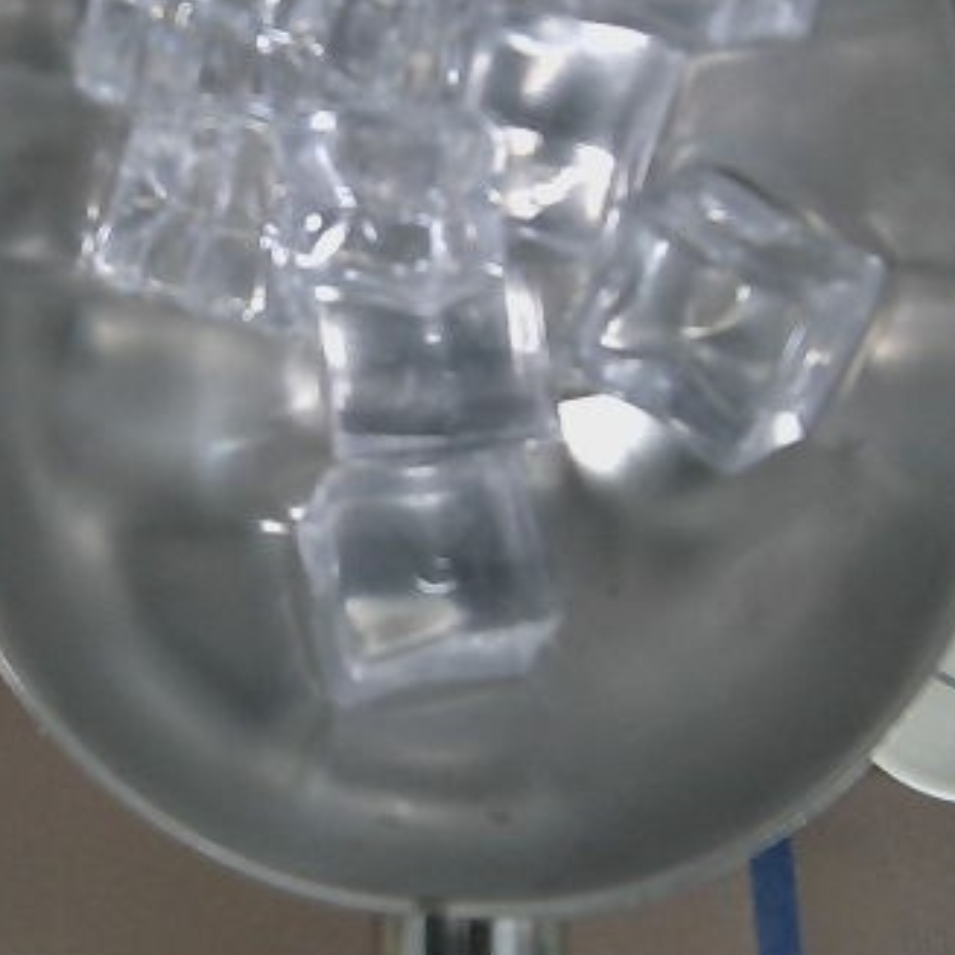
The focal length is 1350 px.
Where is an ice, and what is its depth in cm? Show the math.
Position in the image: (725, 319)
Edges: (601, 254), (836, 384)
Size in pixels = sqrt((836 - 601)^2 + (384 - 254)^2) = 269 px
Real size: about 2.8 cm
Distance from the camera = focal length * real size / size in pixels = 1350 * 2.8 / 269 = 14.1 cm
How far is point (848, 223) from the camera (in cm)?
15.4
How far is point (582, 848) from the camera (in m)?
0.118
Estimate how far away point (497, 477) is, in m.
0.135
